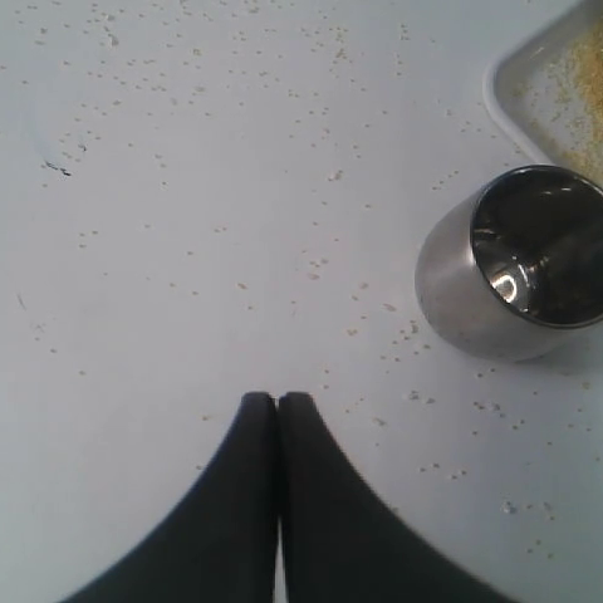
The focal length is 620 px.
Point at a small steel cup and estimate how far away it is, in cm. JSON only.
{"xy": [526, 264], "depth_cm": 30.7}
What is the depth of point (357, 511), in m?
0.08
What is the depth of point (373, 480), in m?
0.29
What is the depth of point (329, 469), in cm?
8.7
